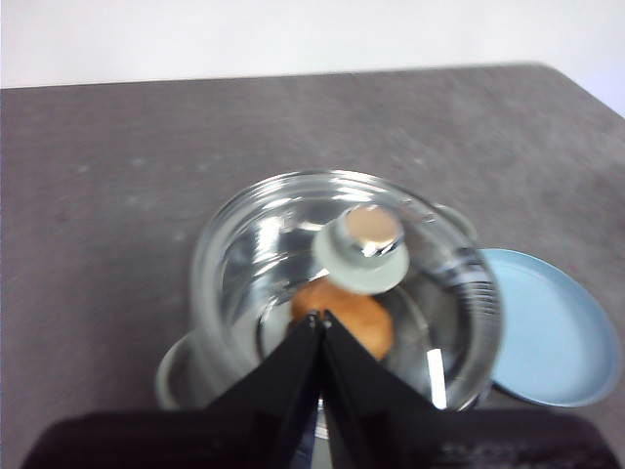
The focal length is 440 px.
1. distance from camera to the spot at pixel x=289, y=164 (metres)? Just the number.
0.646
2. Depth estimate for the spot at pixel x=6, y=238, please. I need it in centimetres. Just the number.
47.4
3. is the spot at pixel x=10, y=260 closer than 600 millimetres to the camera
yes
